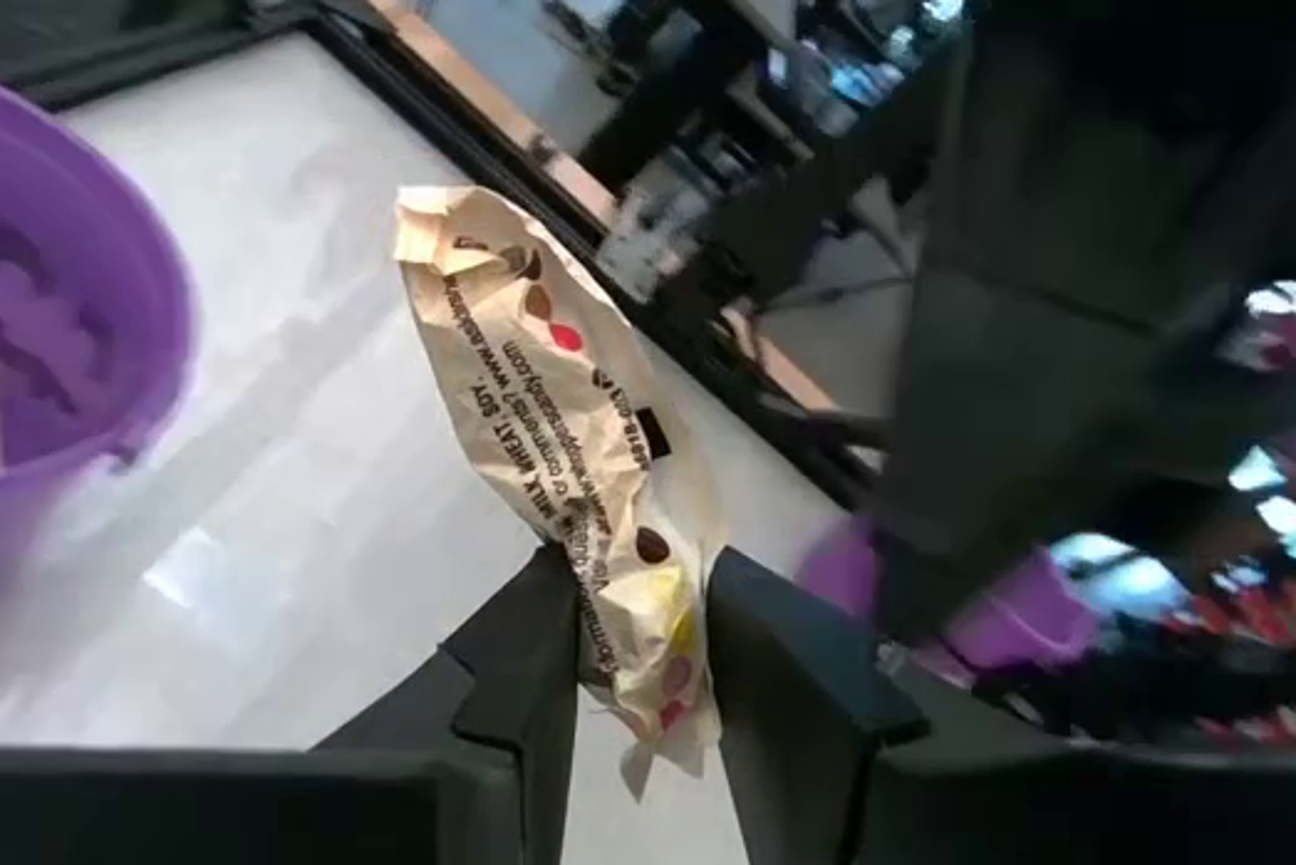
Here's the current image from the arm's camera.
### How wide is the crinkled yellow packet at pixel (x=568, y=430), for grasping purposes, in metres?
0.023 metres.

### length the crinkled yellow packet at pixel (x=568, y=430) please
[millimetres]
71 millimetres.

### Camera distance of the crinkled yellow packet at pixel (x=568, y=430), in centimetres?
9.6 centimetres.

